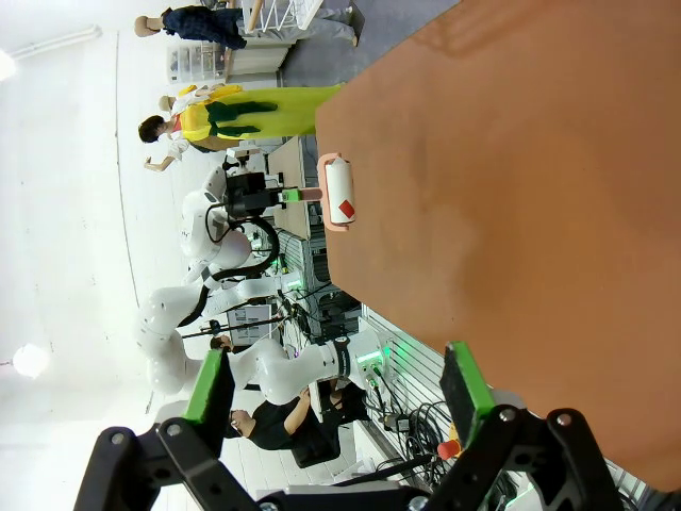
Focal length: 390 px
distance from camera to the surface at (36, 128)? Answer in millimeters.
~3388 millimeters.
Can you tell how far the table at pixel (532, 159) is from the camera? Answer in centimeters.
~43.5 centimeters.
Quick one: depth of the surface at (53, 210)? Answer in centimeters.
~363.6 centimeters.
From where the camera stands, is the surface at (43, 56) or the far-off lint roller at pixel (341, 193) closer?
The far-off lint roller at pixel (341, 193).
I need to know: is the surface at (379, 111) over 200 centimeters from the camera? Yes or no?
No.
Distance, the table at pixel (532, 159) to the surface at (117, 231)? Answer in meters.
~4.529 meters.
